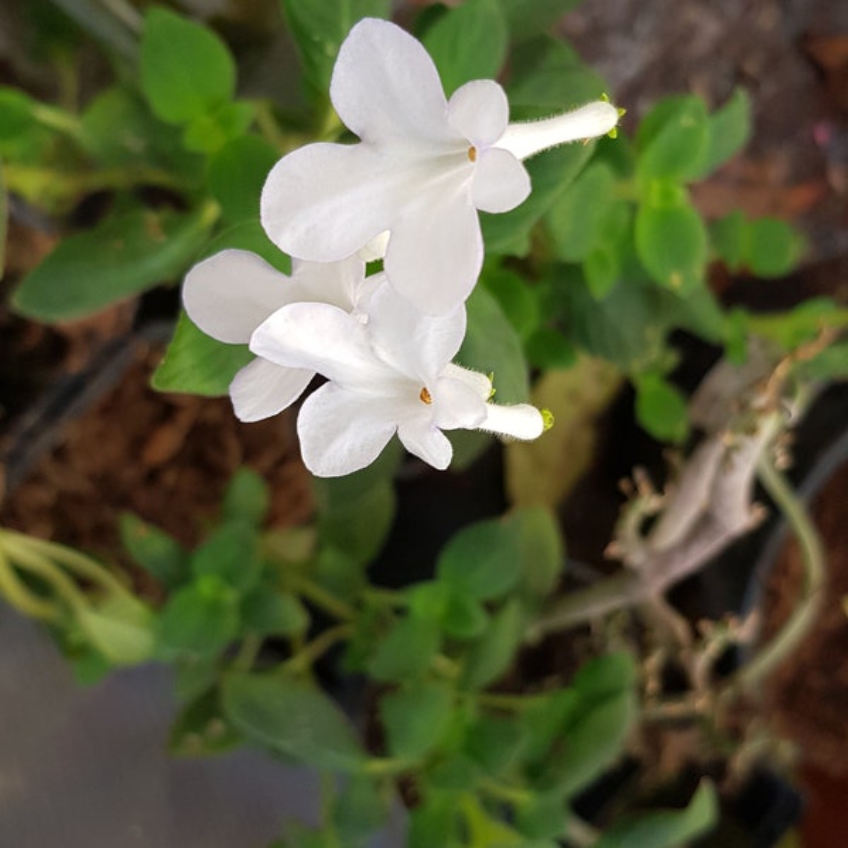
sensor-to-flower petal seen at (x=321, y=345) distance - 14 centimetres
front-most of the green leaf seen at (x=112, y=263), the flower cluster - The flower cluster
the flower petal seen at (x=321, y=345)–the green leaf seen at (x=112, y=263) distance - 9 centimetres
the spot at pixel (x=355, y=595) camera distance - 28 centimetres
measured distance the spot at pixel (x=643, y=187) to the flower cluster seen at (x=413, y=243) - 12 centimetres
